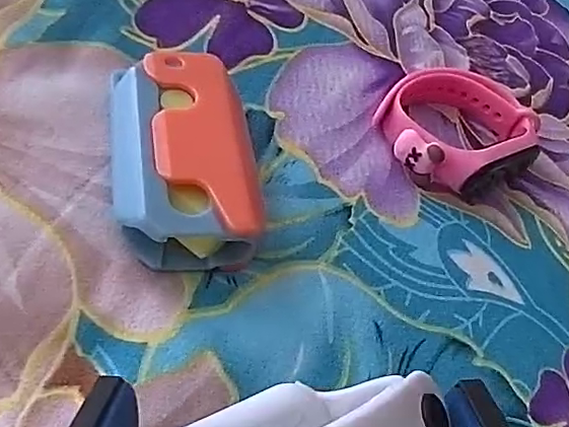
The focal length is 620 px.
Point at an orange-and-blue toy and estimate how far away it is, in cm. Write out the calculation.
Position in the image: (186, 158)
Edge pixels: (110, 161), (254, 156)
Apparent size = √((254 − 110)² + (161 − 156)²) = 144 px
Real size ≈ 4.2 cm
Depth = focal length × real size ÷ apparent size = 620 × 4.2 ÷ 144 = 18.1 cm
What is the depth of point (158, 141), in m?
0.17
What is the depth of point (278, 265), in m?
0.18
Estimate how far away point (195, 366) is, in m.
0.16
